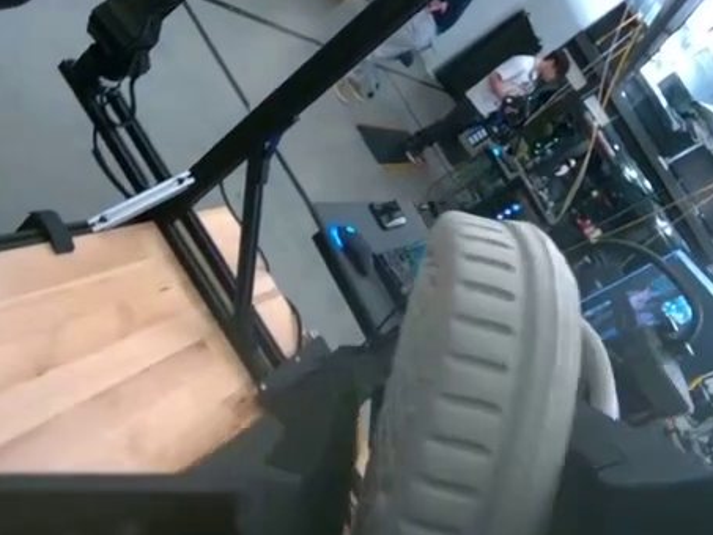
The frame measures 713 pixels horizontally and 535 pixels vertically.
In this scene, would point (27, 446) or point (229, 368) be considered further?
point (229, 368)

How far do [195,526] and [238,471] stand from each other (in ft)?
0.074

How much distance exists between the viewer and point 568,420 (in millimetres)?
68

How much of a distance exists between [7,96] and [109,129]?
1242 mm

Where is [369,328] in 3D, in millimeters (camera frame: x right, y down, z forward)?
(27, 127, 1067)

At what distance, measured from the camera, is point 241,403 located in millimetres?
767

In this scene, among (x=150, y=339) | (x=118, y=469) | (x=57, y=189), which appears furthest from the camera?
(x=57, y=189)

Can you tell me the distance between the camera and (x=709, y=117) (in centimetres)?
445.5

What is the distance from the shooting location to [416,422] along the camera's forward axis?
0.231ft

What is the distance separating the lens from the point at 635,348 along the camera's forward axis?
353mm

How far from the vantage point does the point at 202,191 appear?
773 millimetres

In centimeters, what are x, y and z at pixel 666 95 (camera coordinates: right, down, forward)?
(284.7, -158.2, 457.2)

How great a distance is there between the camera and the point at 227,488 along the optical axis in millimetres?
34

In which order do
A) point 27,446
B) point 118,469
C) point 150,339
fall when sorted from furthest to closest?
point 150,339 > point 118,469 > point 27,446

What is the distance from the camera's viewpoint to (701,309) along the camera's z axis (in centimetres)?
92.9

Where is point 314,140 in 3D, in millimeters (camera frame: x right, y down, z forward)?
(-307, -920, 3728)

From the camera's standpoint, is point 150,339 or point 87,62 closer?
point 150,339

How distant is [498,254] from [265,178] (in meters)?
0.688

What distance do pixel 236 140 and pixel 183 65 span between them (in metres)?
2.521

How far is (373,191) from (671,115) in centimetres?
289.5

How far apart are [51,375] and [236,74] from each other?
10.234 ft

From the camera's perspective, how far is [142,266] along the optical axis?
0.753 metres
